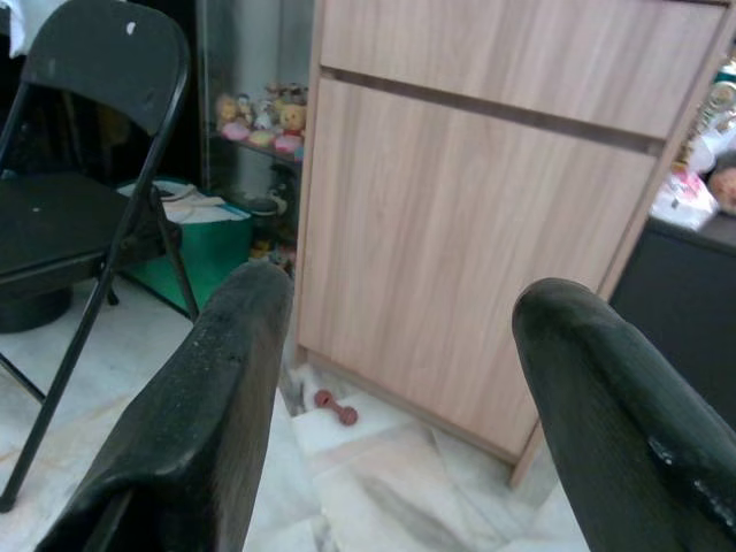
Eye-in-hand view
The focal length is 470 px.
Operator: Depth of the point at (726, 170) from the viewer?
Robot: 892 mm.
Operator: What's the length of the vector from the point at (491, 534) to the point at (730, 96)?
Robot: 949 mm.
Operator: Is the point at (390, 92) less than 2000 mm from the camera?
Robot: Yes.
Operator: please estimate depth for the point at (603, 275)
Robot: 690 mm.
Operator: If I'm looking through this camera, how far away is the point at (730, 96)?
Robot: 885 mm.
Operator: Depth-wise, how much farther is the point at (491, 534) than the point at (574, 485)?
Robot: 775 mm.
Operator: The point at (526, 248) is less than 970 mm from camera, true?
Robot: Yes.
